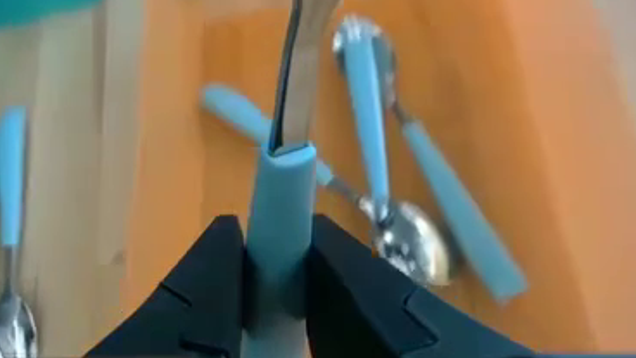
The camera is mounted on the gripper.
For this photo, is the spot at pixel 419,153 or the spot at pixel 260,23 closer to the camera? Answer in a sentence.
Between the spot at pixel 260,23 and the spot at pixel 419,153, the nearer to the camera turns out to be the spot at pixel 419,153.
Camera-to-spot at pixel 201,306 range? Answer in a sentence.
The range from the camera to the spot at pixel 201,306 is 6.9 centimetres.
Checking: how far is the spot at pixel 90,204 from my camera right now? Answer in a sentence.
From where the picture was taken, the spot at pixel 90,204 is about 29.6 centimetres away.
